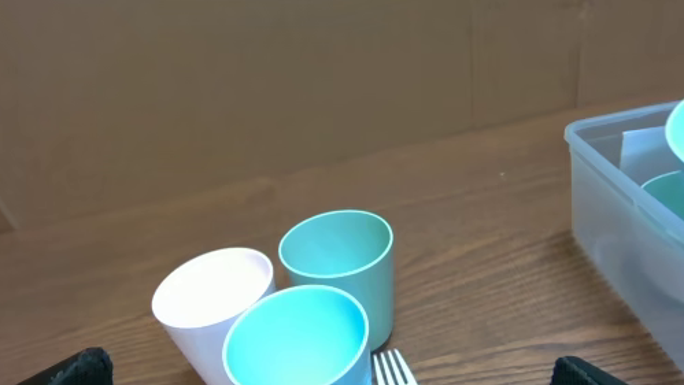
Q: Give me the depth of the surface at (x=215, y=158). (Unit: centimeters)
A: It's about 59.5 centimeters away.
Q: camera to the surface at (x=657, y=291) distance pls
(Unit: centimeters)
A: Its depth is about 26.1 centimeters.
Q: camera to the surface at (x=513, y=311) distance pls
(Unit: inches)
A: Its depth is about 12.6 inches.
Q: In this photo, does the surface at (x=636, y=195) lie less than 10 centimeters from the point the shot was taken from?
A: no
